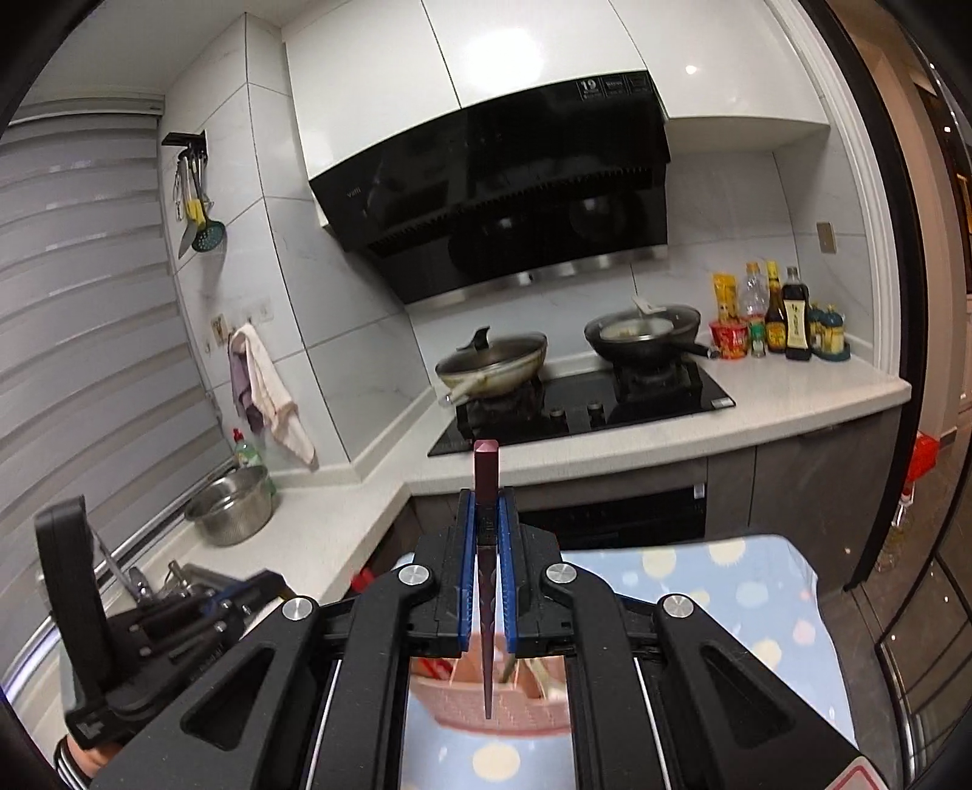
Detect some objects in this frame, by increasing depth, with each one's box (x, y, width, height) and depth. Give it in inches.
pink plastic basket: [410, 633, 160, 102]; 10.5 in
stainless steel pot: [185, 466, 87, 80]; 28.2 in
black range hood: [310, 72, 360, 231]; 30.6 in
white towel: [230, 323, 85, 142]; 31.8 in
black wok: [584, 305, 135, 63]; 32.8 in
green dish soap bottle: [233, 428, 44, 68]; 36.0 in
stainless steel pot: [435, 327, 112, 80]; 36.9 in
black gas stove: [428, 359, 307, 97]; 38.3 in

